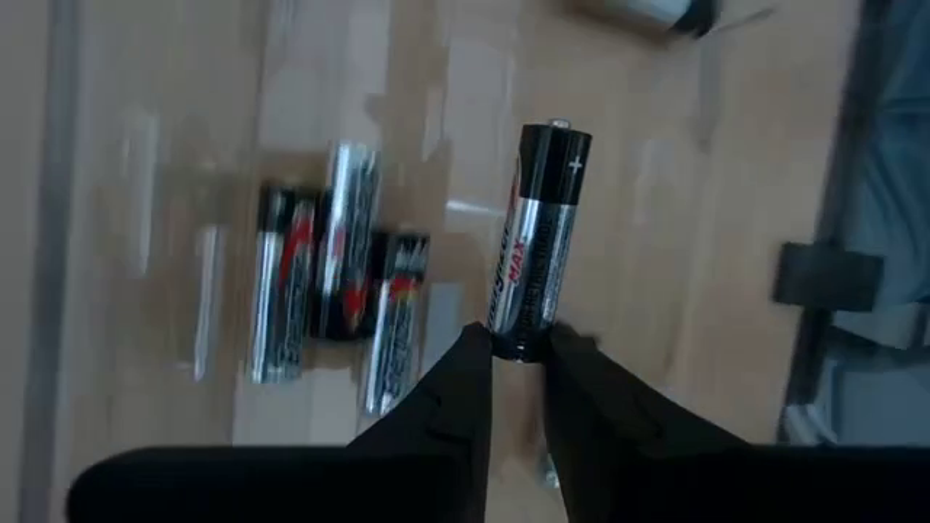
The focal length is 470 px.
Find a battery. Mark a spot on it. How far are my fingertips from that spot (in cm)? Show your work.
Where the fingertips would meet: at (511, 347), depth: about 11.0 cm
Battery: at (554, 146), depth: about 9.2 cm
Forward = object depth - fingertip depth = 9.2 - 11.0 = -1.8 cm
Right of the fingertips: about 0.7 cm
Down from the fingertips: about -4.2 cm
Distance = sqrt(forward^2 + right^2 + down^2) = sqrt((-1.8)^2 + 0.7^2 + (-4.2)^2) = 4.6 cm
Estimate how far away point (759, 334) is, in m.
0.194
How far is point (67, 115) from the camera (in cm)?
10.8
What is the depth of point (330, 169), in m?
0.128
